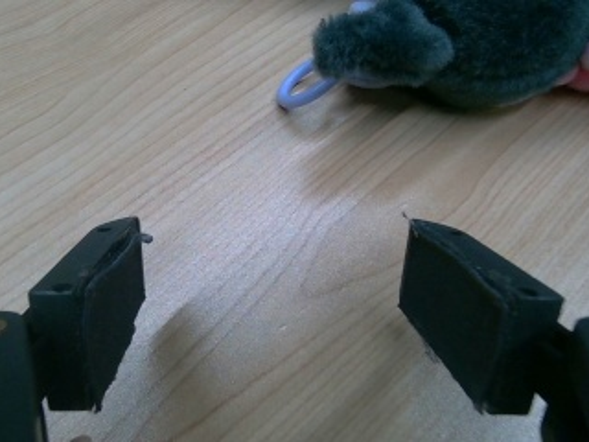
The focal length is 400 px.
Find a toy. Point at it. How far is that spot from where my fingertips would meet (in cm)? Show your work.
Where the fingertips would meet: at (269, 247), depth ≈ 11.4 cm
Toy: at (486, 50), depth ≈ 11.7 cm
Ahead = object depth - fingertip depth = 11.7 - 11.4 = 0.3 cm
Right of the fingertips ≈ 6.4 cm
Down from the fingertips ≈ -5.8 cm
Straight-line distance = √(ahead² + right² + down²) = √(0.3² + 6.4² + (-5.8)²) = 8.6 cm
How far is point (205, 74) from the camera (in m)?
0.169
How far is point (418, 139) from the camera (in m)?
0.142
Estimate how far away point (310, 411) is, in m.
0.100
